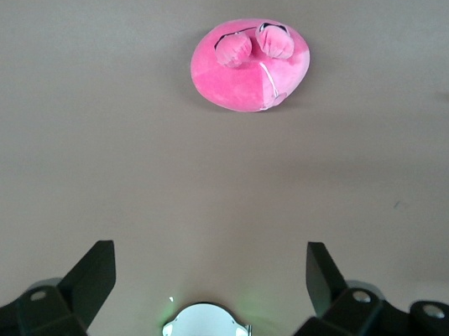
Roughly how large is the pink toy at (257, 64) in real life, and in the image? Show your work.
True span ≈ 18.6 cm
Endpoints: (190, 64), (308, 64)
Span in the image = 308 - 190 = 118 px
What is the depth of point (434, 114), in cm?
61.6
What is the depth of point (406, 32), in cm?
58.6
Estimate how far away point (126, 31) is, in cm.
59.8
